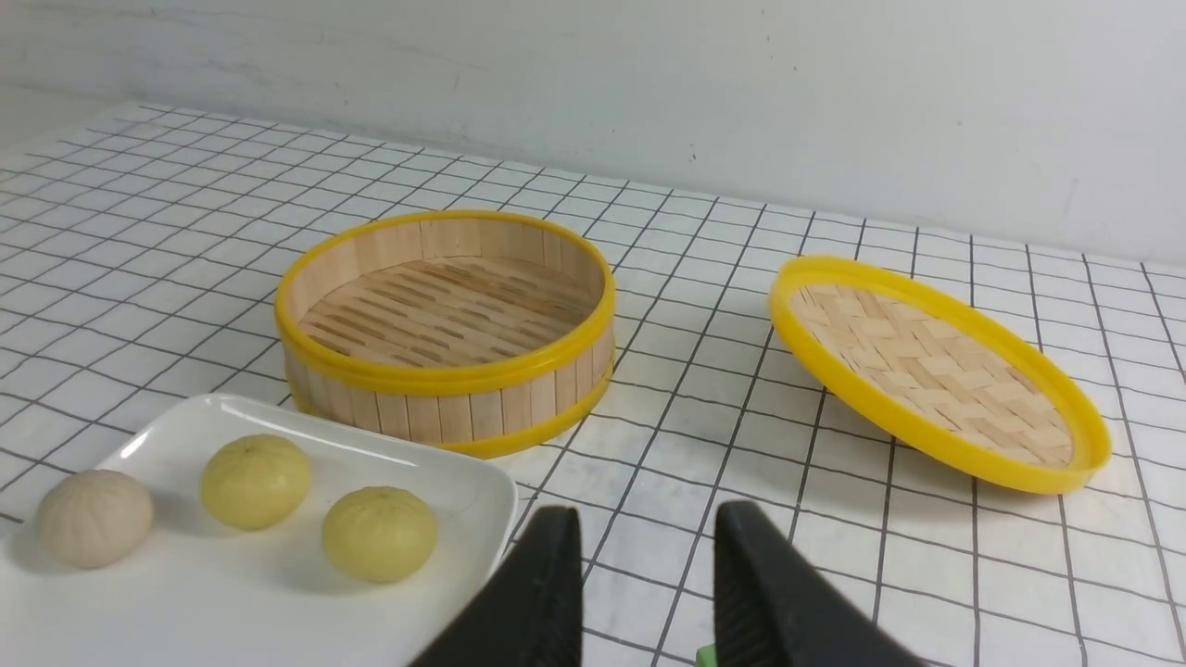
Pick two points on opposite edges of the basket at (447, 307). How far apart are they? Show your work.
Actual size ≈ 20.4 cm
Edges: (280, 334), (612, 334)
Size in the image = 612 - 280 = 332 px
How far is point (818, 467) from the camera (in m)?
0.510
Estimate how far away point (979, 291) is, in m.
0.698
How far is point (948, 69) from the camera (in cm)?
72.0
